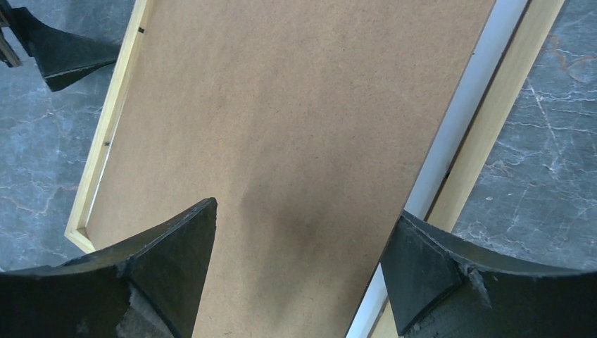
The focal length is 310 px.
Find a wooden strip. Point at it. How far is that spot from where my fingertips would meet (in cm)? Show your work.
Where the fingertips would meet: pixel (293, 204), depth ≈ 15.0 cm
Wooden strip: pixel (504, 98), depth ≈ 18.5 cm
Forward = object depth - fingertip depth = 18.5 - 15.0 = 3.5 cm
Right of the fingertips ≈ 12.9 cm
Down from the fingertips ≈ -6.0 cm
Straight-line distance = √(forward² + right² + down²) = √(3.5² + 12.9² + (-6.0)²) = 14.7 cm
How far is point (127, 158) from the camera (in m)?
0.285
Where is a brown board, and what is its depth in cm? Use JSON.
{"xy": [288, 95], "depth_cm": 15.5}
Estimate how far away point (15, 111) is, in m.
0.394
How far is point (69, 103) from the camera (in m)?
0.355
